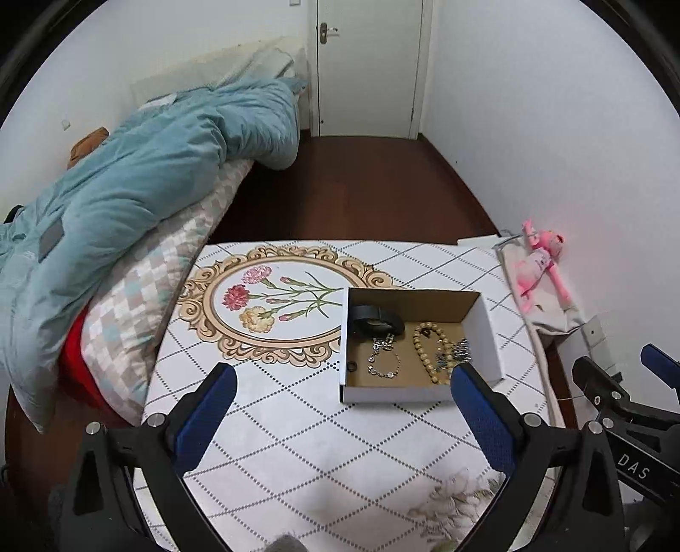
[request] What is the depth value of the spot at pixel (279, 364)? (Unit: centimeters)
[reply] Roughly 31.6 cm.
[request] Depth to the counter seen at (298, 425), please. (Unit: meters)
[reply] Roughly 0.269 m.
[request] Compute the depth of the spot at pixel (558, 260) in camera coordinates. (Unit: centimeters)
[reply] Roughly 67.8 cm.
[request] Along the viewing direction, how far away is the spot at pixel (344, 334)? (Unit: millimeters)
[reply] Roughly 265 mm.
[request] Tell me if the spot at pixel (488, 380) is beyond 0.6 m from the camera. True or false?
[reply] False.
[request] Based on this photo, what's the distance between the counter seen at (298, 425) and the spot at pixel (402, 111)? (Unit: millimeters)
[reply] Roughly 2301 mm.
